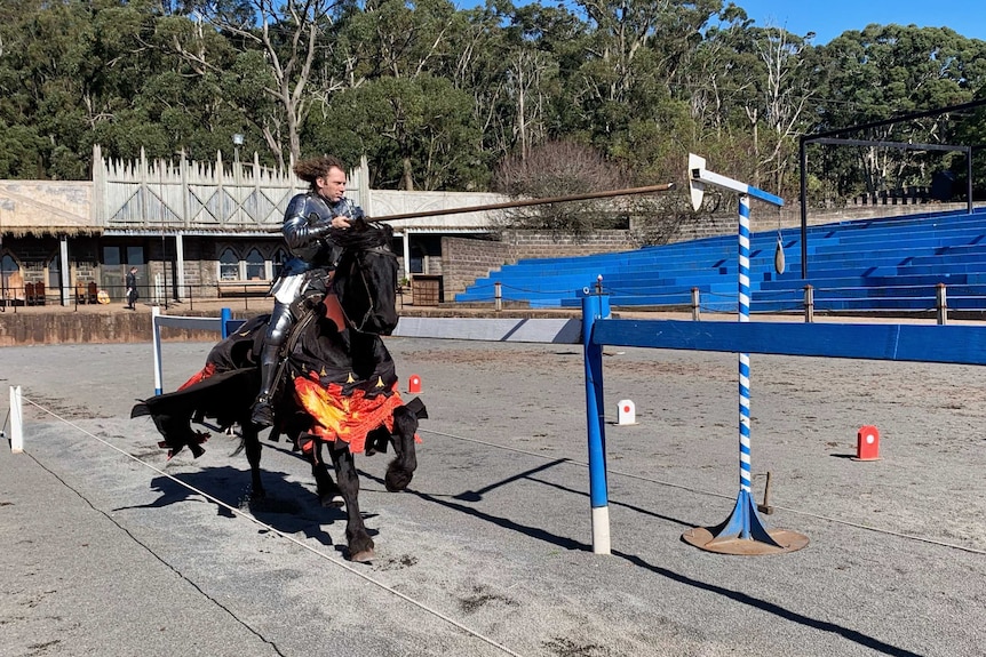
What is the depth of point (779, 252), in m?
8.164
